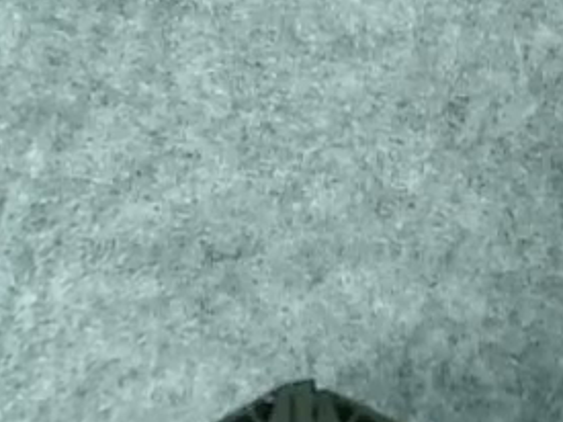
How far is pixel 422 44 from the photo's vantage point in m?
0.185

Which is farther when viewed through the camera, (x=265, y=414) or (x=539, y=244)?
(x=539, y=244)

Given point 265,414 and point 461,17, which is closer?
point 265,414

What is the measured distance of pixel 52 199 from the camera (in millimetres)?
176

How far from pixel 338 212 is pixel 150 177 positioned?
0.036 m

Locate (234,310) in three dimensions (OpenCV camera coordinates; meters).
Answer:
(-0.008, 0.018, 0.166)

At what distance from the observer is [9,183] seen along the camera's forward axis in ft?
0.583

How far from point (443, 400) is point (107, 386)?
0.191 ft

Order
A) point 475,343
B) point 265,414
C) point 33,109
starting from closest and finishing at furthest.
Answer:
point 265,414, point 475,343, point 33,109

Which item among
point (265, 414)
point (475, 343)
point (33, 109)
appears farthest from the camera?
point (33, 109)

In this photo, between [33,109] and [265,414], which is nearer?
[265,414]

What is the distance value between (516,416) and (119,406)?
0.069 metres

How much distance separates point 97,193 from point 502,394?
0.083 m

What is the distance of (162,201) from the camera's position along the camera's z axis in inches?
6.88

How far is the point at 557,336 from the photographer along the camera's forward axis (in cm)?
16.2

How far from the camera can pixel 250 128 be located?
180 millimetres

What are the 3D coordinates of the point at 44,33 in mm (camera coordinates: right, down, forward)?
(-46, -35, 189)

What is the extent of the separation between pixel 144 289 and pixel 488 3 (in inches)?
3.52

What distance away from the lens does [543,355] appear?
161 mm

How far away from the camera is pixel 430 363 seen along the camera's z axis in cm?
16.1

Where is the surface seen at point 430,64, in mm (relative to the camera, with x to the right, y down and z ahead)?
(30, -29, 183)

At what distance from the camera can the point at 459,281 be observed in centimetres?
16.7
